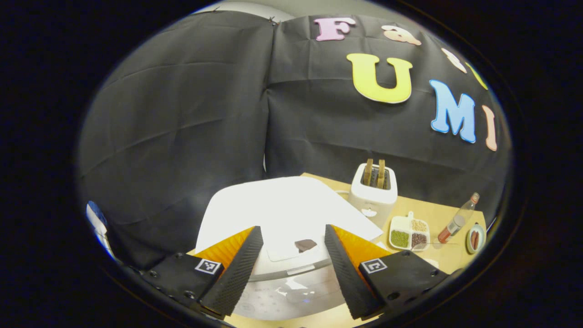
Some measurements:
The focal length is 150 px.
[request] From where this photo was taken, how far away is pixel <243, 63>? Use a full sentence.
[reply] From the viewpoint of this photo, pixel <243, 63> is 62.3 centimeters away.
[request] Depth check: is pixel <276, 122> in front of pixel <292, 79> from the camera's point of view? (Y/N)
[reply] N
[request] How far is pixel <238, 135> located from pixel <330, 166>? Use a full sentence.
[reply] In the real scene, pixel <238, 135> and pixel <330, 166> are separated by 57.0 centimeters, point to point.
